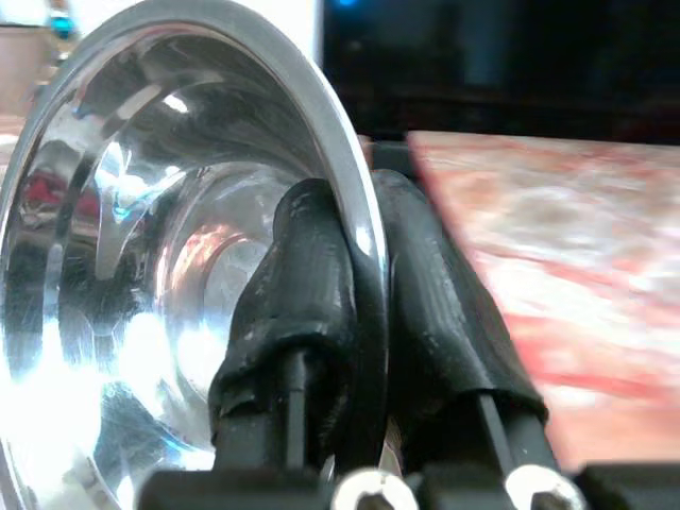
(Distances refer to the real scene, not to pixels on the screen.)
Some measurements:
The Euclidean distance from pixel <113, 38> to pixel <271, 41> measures 5.3 centimetres.
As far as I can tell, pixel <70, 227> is 14.4 centimetres from the camera.
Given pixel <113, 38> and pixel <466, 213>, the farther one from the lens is pixel <466, 213>.
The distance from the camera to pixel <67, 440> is 14.0 centimetres.
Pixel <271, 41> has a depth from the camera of 7.5 centimetres.
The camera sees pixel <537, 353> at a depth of 30.1 centimetres.
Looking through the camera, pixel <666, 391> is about 27.4 centimetres away.
